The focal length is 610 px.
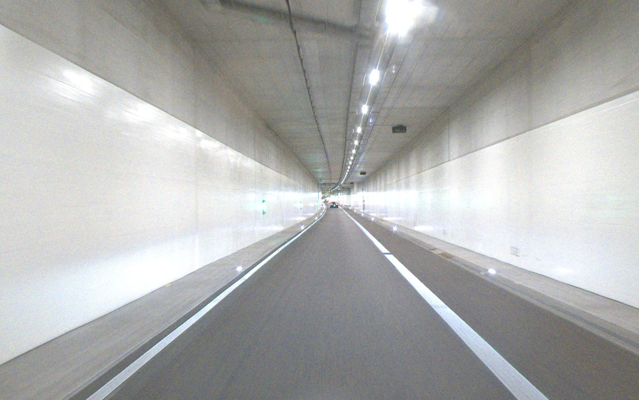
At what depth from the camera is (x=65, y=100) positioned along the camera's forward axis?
7105mm

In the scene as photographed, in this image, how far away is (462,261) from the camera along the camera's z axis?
1647 centimetres

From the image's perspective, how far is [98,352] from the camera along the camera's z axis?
616 centimetres

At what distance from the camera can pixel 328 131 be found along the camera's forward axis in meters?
30.8

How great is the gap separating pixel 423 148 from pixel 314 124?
630 centimetres

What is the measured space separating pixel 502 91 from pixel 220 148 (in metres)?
7.60

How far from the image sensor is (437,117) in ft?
84.3

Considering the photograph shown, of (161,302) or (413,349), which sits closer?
(413,349)

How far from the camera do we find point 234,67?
1613 cm

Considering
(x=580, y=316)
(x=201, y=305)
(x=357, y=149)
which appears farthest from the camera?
(x=357, y=149)

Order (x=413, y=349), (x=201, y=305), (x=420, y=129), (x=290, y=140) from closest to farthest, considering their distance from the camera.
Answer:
(x=413, y=349) → (x=201, y=305) → (x=420, y=129) → (x=290, y=140)

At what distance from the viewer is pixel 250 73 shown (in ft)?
55.3

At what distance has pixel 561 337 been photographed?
280 inches

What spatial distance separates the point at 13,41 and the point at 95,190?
7.82 ft

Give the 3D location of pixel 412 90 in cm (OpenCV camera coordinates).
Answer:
(302, -337, 1974)

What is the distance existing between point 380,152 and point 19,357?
3850cm

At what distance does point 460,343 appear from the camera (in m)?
6.80

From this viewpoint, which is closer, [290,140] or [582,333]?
[582,333]

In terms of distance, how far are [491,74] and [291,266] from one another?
25.1 feet

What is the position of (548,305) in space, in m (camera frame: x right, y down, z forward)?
(3.61, 1.58, 9.46)

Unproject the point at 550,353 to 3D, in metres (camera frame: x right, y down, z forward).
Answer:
(2.44, 1.54, 6.34)

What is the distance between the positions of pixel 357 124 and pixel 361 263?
1312 centimetres

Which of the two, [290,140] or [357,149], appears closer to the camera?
[290,140]
